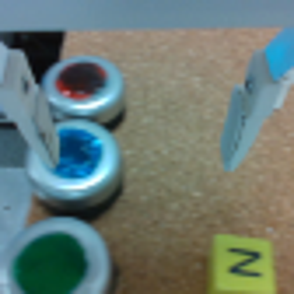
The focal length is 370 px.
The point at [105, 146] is 40mm above the work surface.
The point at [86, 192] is 35mm above the work surface.
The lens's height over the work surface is 261mm.
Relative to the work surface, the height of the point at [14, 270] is 35mm.
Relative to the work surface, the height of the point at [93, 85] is 41mm.
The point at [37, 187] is 33mm above the work surface.
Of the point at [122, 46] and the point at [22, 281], the point at [22, 281] is higher.
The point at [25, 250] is 35mm above the work surface.
